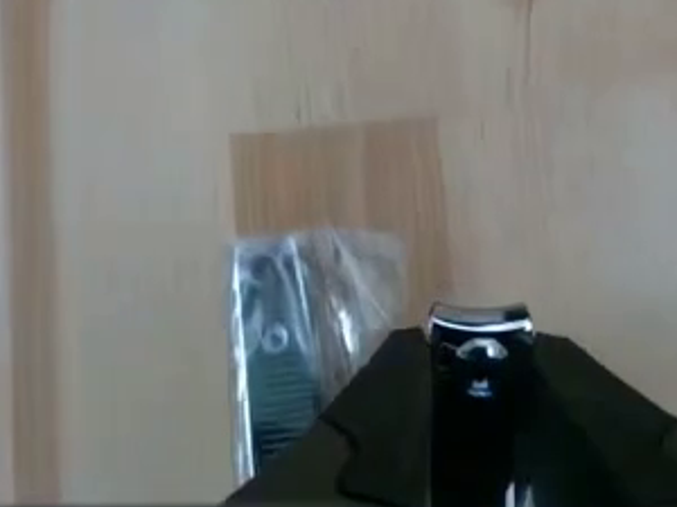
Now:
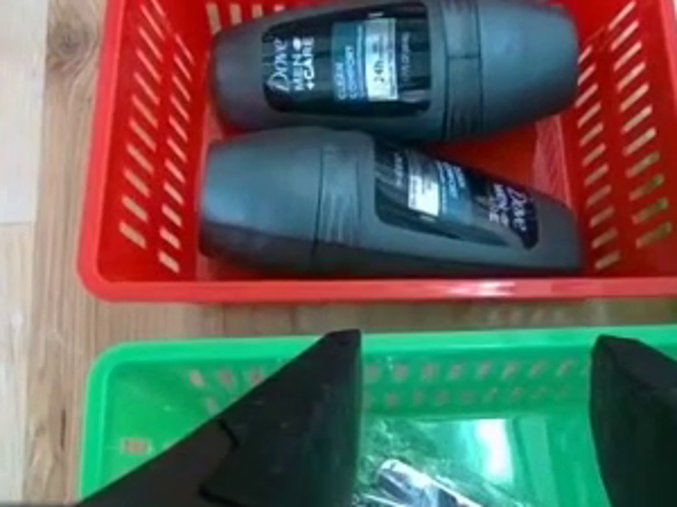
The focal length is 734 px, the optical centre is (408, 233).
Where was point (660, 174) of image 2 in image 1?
out of view
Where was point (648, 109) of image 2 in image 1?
out of view
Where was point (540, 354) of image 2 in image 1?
out of view
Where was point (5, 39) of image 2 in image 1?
out of view
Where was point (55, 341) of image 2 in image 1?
out of view
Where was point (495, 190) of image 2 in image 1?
out of view
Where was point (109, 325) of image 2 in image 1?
out of view
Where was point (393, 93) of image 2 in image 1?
out of view
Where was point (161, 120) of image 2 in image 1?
out of view
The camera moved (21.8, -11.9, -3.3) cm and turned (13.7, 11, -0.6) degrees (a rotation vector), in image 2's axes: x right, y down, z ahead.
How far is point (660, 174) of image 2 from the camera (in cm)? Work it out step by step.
Same point in image 1: out of view, so can't triangulate
Depth ≈ 20.1 cm
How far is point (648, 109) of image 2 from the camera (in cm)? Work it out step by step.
Same point in image 1: out of view, so can't triangulate
Depth ≈ 20.7 cm
